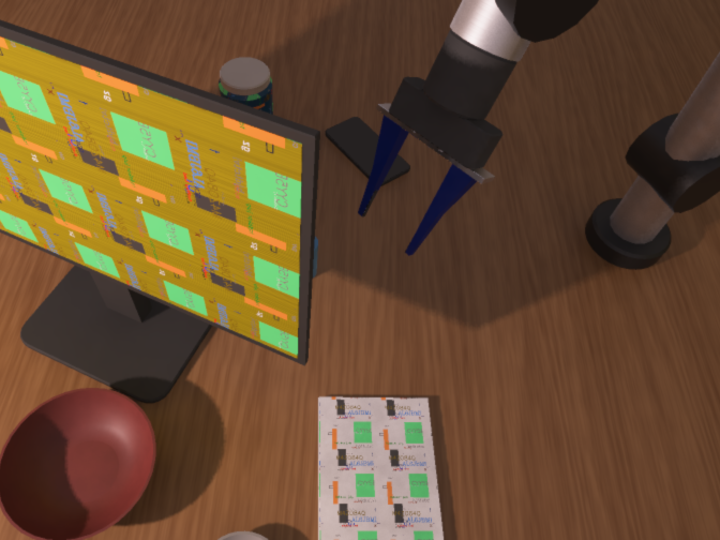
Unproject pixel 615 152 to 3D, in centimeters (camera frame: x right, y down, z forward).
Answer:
(43.6, -20.1, 106.1)

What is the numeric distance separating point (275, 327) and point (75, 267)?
14.99 inches

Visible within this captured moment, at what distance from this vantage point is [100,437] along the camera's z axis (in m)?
0.693

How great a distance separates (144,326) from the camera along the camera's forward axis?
2.541 ft

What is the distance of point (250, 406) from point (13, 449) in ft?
0.877

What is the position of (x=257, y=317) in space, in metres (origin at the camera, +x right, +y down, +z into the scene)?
(-0.104, 0.048, 0.605)

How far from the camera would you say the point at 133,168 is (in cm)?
48.6

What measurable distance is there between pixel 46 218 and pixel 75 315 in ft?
0.634

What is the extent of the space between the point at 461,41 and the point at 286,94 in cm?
61.9

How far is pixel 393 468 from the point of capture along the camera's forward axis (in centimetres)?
70.4

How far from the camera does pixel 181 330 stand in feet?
2.547

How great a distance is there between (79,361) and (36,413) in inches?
3.48

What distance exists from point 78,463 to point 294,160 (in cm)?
49.0

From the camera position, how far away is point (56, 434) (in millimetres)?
681

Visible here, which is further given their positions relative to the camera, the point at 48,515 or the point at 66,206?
the point at 48,515

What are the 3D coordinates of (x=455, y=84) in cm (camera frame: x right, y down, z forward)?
(8.1, -15.8, 51.8)

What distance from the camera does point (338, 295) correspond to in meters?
0.843

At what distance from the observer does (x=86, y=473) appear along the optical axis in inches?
26.34

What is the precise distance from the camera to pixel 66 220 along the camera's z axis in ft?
1.996
